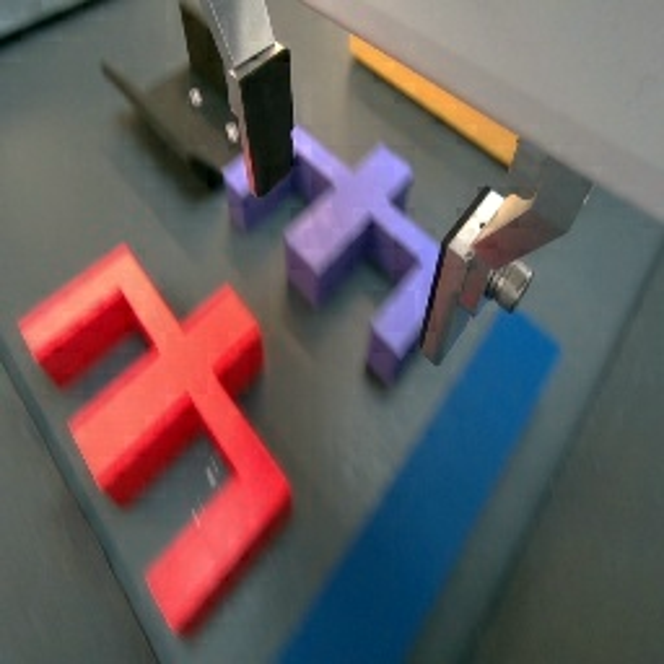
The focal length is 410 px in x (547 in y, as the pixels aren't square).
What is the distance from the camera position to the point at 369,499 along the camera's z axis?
22.2 cm

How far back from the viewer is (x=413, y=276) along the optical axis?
251mm

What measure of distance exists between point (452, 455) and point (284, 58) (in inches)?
5.93

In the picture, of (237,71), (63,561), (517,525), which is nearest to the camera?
(237,71)

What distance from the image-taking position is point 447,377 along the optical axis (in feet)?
0.839

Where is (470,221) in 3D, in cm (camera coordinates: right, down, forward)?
(4.0, -2.2, 11.0)

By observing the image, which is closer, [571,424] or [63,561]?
[63,561]

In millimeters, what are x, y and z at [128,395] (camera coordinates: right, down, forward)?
(-102, 25, 210)

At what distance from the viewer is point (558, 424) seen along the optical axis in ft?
0.805

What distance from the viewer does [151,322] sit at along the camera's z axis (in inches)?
9.05

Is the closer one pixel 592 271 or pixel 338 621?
pixel 338 621

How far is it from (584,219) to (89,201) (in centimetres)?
39.0

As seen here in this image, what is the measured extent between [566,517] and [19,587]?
253mm

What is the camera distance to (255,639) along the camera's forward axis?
19.3 cm

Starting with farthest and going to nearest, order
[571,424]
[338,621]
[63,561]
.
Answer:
[571,424], [63,561], [338,621]

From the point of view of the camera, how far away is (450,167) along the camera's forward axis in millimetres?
342

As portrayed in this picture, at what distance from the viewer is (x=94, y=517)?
214 mm

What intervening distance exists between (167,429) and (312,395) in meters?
0.084

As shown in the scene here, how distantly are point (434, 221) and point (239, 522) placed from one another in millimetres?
220

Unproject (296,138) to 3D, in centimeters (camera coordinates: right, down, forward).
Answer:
(-2.1, -10.9, 30.3)

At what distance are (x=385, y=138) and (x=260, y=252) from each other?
14.4cm

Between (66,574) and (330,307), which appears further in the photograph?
(330,307)

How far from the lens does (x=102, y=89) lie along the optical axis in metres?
0.371
